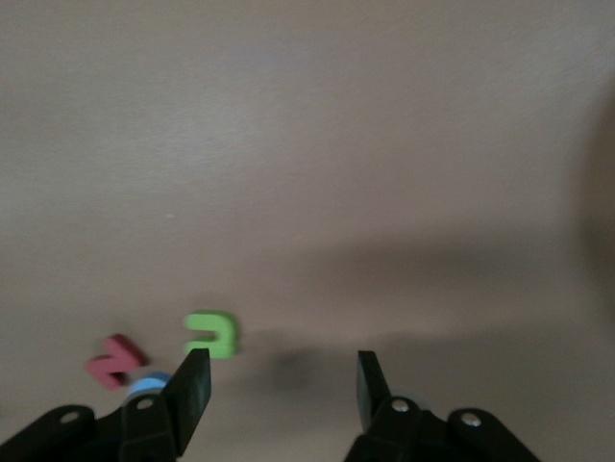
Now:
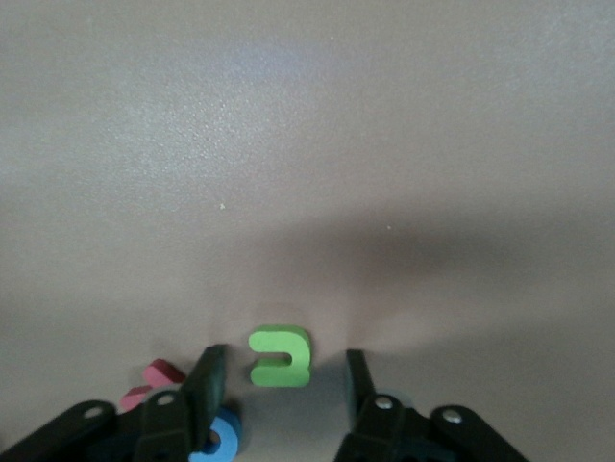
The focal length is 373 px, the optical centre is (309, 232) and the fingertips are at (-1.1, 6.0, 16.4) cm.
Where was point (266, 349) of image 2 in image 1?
[198, 328]
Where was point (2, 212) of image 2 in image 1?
out of view
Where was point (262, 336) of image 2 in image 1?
[195, 317]
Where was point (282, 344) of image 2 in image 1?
[212, 324]
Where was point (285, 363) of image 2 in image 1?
[213, 340]
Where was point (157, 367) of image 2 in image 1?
[113, 338]
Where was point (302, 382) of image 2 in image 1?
[227, 355]
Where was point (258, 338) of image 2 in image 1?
[191, 319]
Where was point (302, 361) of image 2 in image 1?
[228, 338]
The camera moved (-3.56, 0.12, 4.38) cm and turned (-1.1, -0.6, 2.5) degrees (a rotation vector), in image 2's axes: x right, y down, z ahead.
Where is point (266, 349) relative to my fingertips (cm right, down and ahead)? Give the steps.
Same point in image 1: (198, 328)
Lens distortion: small
Without the rotation = (198, 328) rotated by (1.1, 0.6, -2.5) degrees = (207, 325)
Parallax in x = 207 - 266 = -59 px
Pixels from centre = 207 - 309 = -102 px
Depth = (focal length · move right - pixels from centre · move ahead) / parallax = (373 · (-3.56) - (-102) · 4.38) / (-59) = (-1327.88 - (-446.76)) / (-59) = -881.12 / (-59) = 14.9 cm
Right of the camera = (x - centre x) · depth / focal length = (266 - 309) · 14.9 / 373 = -1.7 cm
Down from the camera = (y - centre y) · depth / focal length = (349 - 232) · 14.9 / 373 = 4.7 cm
From the fingertips = (right, down, depth) - fingertips = (-1.7, 4.7, 14.9) - (-1.1, 6.0, 16.4) = (-0.6, -1.3, -1.5) cm
Between the fingers? maybe
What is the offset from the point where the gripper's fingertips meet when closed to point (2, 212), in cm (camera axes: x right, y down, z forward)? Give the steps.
Same point in image 1: out of view, so can't triangulate
Estimated depth ≈ 15.6 cm
Right of the camera ≈ -13.0 cm
Down from the camera ≈ -0.9 cm
From the fingertips = (right, down, depth) - fingertips = (-13.0, -0.9, 15.6) - (-1.1, 6.0, 16.4) = (-11.9, -6.9, -0.8) cm
Between the fingers? no
